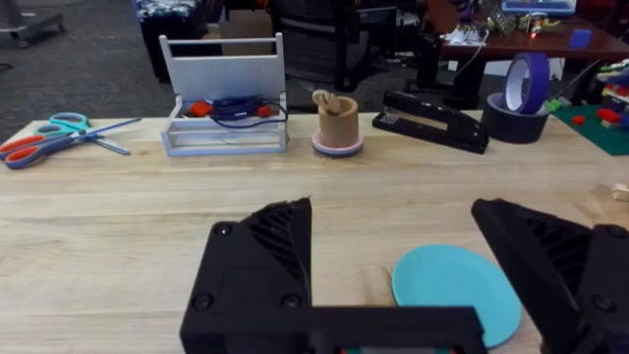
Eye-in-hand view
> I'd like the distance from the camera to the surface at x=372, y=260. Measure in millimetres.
Somewhere near 380 millimetres.
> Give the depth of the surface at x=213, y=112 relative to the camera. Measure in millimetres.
About 597 millimetres from the camera.
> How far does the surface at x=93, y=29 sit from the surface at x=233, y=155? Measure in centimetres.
The distance is about 529.7 centimetres.
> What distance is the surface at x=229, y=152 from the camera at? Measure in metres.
0.554 metres or so.
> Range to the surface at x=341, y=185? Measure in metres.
Depth: 0.486 metres.
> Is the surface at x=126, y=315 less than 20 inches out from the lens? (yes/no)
yes
